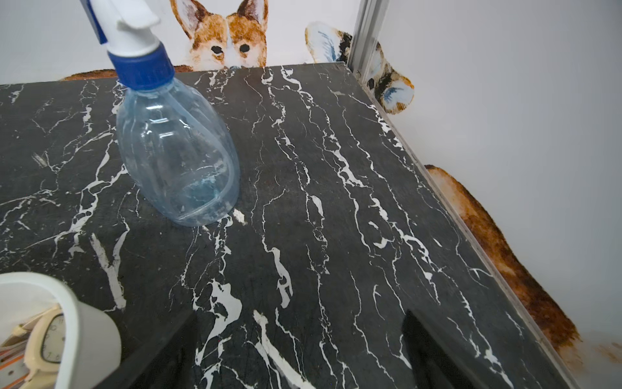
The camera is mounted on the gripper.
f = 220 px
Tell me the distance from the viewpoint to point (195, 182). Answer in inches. Roughly 7.3 in.
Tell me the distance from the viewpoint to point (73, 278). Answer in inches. Roughly 7.5 in.
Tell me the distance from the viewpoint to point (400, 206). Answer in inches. Roughly 10.3 in.
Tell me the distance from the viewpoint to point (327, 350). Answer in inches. Roughly 2.8 in.
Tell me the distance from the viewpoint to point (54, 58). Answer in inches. Roughly 13.4 in.
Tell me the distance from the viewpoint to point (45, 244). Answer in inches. Roughly 8.1 in.
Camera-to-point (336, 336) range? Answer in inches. Roughly 7.3 in.
